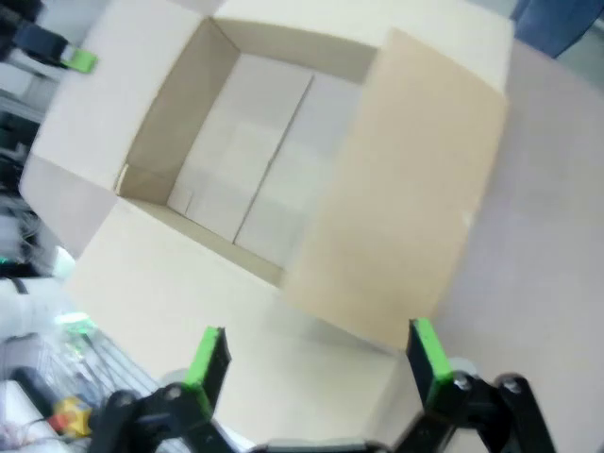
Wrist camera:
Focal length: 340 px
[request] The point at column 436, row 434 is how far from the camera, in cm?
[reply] 7.1 cm from the camera.
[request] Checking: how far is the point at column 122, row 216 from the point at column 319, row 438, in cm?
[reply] approx 30.1 cm
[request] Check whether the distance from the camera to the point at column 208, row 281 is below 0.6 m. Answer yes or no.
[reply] yes
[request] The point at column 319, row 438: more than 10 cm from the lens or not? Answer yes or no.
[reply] yes
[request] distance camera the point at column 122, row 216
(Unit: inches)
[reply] The depth is 13.5 in.
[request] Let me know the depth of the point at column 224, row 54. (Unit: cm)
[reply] It's 40.5 cm away.
